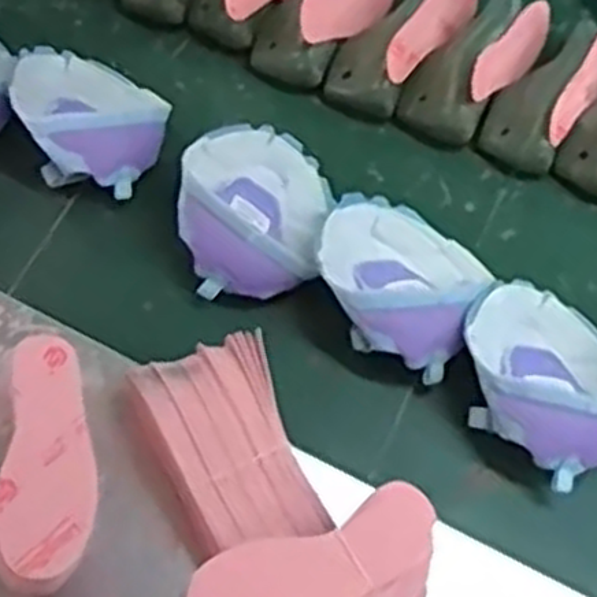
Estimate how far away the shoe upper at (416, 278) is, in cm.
74.5
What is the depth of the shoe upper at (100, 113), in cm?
80.4
